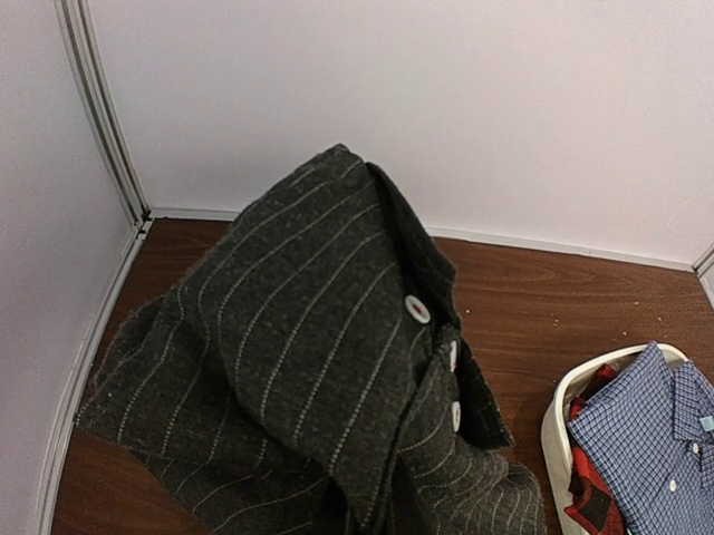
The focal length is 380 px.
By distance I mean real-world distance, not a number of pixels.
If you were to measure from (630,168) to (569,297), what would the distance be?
0.24 metres

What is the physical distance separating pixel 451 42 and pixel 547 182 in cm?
26.7

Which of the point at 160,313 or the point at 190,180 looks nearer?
the point at 160,313

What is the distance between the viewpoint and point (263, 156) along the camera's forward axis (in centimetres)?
50.9

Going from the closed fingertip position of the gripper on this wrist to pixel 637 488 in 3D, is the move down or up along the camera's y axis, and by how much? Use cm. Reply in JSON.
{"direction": "down", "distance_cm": 15.5}

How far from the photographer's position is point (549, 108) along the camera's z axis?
0.43 metres

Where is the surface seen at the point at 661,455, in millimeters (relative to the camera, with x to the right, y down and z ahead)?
(324, 194, 293)

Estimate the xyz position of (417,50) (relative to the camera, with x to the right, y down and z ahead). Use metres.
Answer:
(0.062, -0.273, 0.389)

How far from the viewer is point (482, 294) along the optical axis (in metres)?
0.52

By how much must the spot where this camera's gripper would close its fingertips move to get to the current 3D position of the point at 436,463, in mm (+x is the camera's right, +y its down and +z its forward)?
(18, -4, -3)

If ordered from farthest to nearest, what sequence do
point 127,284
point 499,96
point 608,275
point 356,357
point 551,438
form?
point 608,275, point 127,284, point 499,96, point 551,438, point 356,357

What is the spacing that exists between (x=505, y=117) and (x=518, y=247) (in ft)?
0.74

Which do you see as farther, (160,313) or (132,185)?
(132,185)

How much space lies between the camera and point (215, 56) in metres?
0.39

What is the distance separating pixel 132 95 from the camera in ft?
1.37

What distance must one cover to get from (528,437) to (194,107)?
23.89 inches

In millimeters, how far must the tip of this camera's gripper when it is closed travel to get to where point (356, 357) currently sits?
33

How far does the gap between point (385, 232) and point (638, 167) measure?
1.950 feet

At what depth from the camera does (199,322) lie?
3.69 inches

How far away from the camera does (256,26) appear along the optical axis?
1.188ft

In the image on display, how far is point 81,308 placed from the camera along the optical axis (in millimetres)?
425

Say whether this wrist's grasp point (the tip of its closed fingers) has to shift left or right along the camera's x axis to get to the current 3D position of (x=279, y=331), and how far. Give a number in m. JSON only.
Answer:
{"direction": "left", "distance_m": 0.023}

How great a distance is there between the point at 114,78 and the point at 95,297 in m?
0.32

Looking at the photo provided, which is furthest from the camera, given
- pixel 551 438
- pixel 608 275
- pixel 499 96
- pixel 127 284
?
pixel 608 275

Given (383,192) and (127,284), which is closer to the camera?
(383,192)

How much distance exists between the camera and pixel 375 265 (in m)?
0.11

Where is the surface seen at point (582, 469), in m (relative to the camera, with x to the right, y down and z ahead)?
(0.202, 0.178, 0.278)
